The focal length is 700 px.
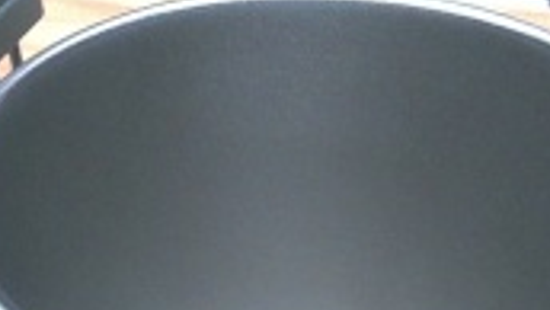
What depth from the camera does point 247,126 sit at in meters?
0.120

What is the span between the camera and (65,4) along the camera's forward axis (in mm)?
411

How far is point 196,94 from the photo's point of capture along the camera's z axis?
0.114 m

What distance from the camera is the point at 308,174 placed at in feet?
0.399

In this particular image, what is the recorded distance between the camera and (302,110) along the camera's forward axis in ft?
0.396

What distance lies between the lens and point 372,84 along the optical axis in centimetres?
11.8
